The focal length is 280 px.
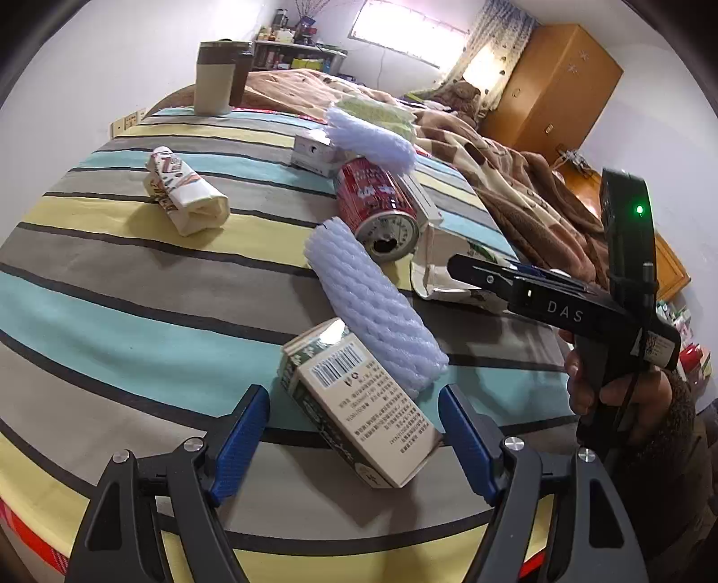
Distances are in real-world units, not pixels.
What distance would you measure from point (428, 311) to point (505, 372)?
76mm

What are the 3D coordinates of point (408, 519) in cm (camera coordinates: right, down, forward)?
(2.5, 9.9, 10.5)

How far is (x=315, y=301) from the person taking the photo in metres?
0.164

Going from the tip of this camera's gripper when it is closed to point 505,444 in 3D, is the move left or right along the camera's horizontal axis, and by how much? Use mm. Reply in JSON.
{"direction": "right", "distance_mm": 48}

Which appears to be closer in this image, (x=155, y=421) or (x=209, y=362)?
(x=155, y=421)

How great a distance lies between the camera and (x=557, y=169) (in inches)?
55.02

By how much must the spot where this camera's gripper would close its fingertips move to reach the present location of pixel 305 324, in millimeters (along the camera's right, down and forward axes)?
(-28, -29, 22)

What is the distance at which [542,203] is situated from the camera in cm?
80.1

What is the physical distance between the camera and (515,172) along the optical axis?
91.7 cm

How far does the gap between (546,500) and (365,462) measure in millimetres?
154

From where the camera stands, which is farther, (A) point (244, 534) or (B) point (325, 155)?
(B) point (325, 155)

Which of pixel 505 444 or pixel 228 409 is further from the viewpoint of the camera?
pixel 228 409

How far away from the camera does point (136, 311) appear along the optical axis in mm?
118

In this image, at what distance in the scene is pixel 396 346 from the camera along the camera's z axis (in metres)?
0.132

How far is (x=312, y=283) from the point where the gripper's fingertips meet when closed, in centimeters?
7.3

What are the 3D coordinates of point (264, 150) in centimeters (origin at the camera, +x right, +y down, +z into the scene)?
(-10.7, -19.1, 26.6)

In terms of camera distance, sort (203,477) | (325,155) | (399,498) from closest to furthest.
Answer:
1. (203,477)
2. (399,498)
3. (325,155)

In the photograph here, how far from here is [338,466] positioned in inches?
4.45

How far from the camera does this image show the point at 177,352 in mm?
117

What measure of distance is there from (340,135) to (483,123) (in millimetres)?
2722

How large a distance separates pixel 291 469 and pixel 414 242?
6.51 inches

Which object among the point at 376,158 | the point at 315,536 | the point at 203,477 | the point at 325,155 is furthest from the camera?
the point at 325,155

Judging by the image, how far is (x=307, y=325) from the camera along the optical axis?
0.502ft

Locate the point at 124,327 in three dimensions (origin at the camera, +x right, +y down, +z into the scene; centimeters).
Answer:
(-12.6, 0.7, 11.0)

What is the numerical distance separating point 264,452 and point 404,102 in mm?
1829

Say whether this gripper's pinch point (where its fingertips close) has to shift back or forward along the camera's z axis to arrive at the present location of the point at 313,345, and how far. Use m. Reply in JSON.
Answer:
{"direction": "back", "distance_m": 0.022}

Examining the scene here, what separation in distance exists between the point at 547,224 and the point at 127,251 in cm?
100.9
